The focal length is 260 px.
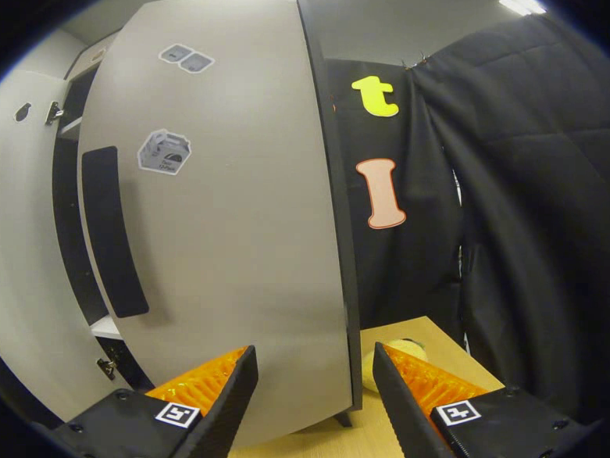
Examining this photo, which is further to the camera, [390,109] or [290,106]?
[390,109]

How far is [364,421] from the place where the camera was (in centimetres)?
36.2

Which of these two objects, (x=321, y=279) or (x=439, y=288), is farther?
(x=439, y=288)

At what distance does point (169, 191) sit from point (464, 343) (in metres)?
1.178

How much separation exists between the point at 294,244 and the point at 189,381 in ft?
0.593

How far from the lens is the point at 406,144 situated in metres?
0.916

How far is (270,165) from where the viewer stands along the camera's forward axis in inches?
9.22

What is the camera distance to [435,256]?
88.4cm

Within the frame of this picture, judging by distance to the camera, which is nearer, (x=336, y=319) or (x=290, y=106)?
(x=290, y=106)

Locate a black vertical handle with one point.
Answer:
(115, 231)

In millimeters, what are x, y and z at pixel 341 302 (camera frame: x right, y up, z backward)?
(43, -99, -281)

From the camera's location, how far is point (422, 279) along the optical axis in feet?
2.958

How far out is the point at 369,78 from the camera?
35.21 inches

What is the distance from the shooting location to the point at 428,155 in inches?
34.90

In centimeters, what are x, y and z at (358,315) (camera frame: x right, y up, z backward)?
(6.7, -12.4, -29.2)

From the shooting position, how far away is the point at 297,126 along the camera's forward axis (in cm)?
24.0

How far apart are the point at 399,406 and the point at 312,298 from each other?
192 mm

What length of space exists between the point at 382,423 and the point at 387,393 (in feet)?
1.498
